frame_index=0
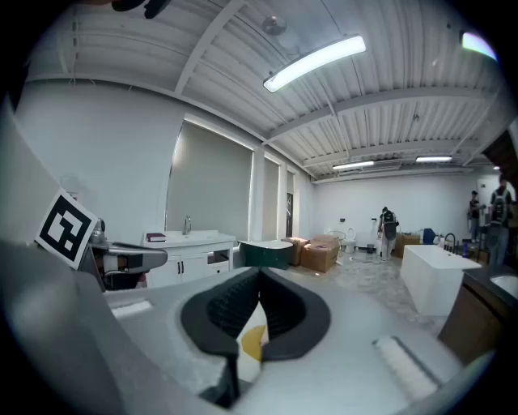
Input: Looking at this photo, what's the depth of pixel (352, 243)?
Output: 3.2m
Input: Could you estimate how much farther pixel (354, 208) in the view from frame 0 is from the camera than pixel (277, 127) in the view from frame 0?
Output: 1.4m
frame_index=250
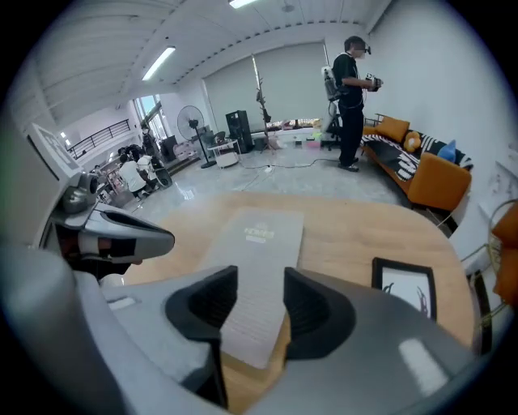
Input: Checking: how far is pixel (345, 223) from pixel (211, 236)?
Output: 0.4m
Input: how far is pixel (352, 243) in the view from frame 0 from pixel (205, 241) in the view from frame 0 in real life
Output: 4.1m
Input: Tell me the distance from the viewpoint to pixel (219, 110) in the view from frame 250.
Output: 3.3m
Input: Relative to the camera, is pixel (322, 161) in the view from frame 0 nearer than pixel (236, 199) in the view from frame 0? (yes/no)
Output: No
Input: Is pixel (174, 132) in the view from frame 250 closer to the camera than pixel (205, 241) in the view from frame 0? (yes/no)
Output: No
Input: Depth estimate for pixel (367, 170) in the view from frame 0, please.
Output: 3.0m
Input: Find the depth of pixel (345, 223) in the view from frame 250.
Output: 0.3m
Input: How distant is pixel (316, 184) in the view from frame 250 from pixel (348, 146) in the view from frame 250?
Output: 0.7m
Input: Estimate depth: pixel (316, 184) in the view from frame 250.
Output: 1.3m
